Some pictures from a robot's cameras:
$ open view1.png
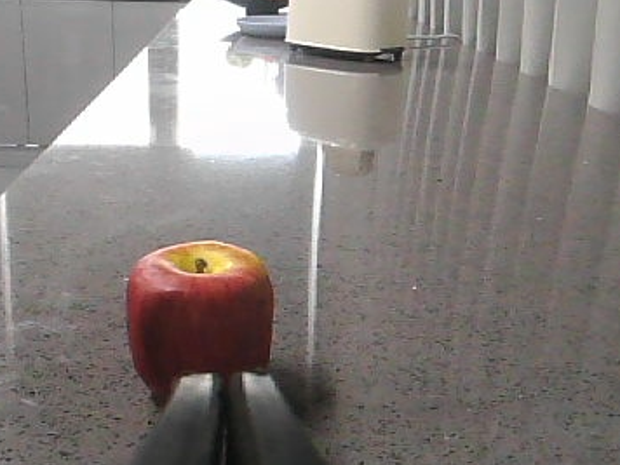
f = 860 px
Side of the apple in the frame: left.
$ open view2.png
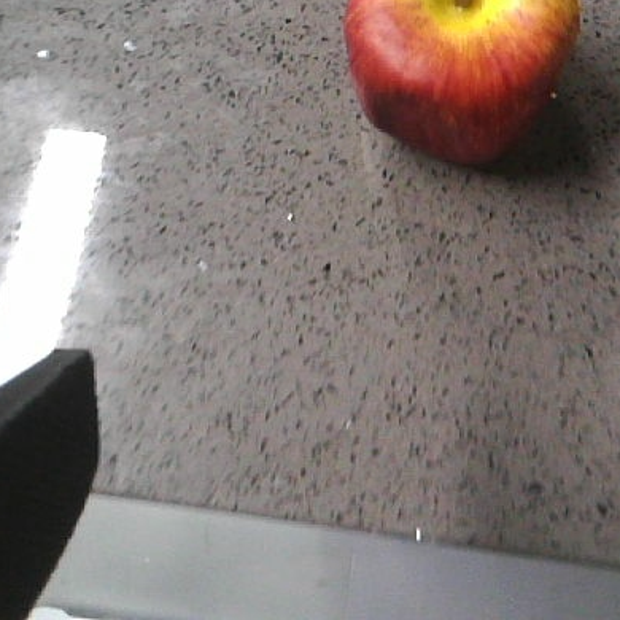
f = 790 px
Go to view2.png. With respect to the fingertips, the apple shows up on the right side of the frame.
